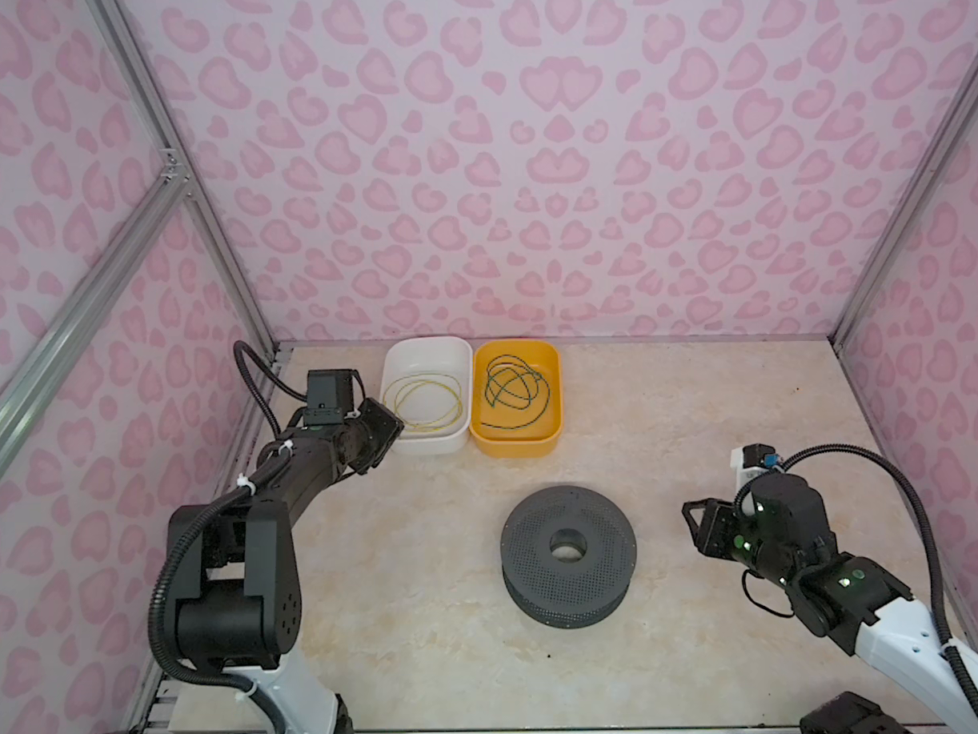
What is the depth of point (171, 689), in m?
0.84
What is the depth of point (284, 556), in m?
0.51
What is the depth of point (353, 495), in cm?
100.8
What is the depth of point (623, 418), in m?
1.12
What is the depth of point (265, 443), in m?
1.08
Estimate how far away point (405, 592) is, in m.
0.91
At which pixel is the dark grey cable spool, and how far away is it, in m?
(550, 591), 0.831 m
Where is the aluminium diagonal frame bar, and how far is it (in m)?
(154, 207), 0.865 m
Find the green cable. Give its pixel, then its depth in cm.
(517, 395), 109.0 cm
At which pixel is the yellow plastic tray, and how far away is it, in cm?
(518, 386), 115.2 cm
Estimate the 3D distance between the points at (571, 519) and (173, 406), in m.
0.66
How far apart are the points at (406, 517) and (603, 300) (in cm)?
56.8
